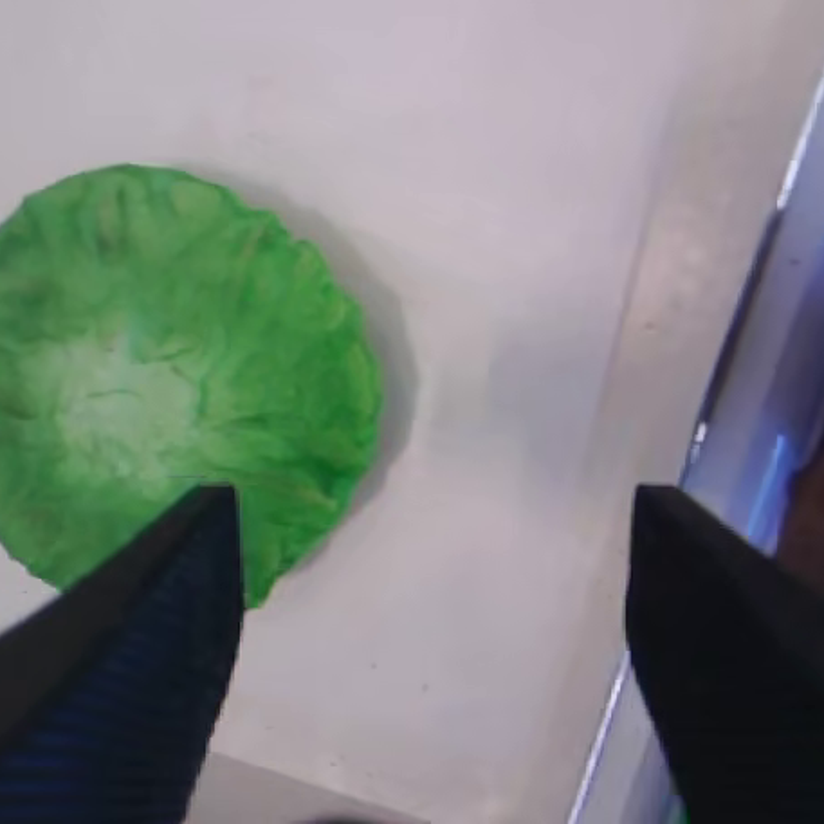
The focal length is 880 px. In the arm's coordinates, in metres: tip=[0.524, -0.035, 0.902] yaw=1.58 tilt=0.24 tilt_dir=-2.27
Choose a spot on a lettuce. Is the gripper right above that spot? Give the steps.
Lettuce: at (152, 374)
Going straight down, the gripper lands at: (511, 364)
Offset right in the image ~ -0.088 m
Offset up in the image ~ 0.000 m
Image right, in the arm's axes = (cos(yaw), sin(yaw)) = (cos(1.58), sin(1.58)) = (-0.009, 1.000)
Image up, in the arm's axes = (-sin(yaw), cos(yaw)) = (-1.000, -0.009)
Move = offset right * image right + offset up * image up = -0.088 * (-0.009, 1.000) + 0.000 * (-1.000, -0.009) = (0.001, -0.088) m
New position = tip + move = (0.524, -0.035) + (0.001, -0.088) = (0.525, -0.123) m
Distance to move = sqrt(0.001**2 + (-0.088)**2) = 0.088 m
Lined up (within 0.02 m)? 0.088 >= 0.02, so no
